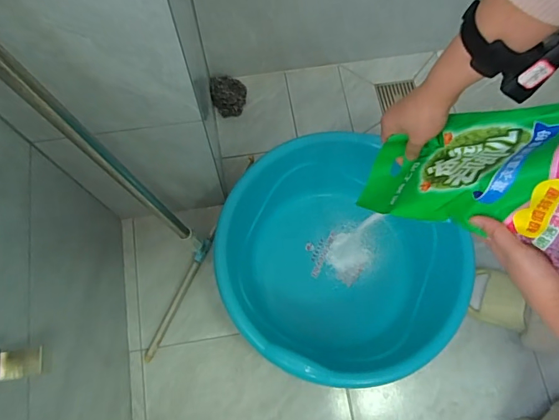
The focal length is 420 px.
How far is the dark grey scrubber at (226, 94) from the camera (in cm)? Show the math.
Edge pixels: (226, 75), (226, 118)
True span ~ 10.4 cm
Span in pixels = 118 - 75 = 43 px
Depth = focal length * true span / span in pixels = 420 * 10.4 / 43 = 101.6 cm
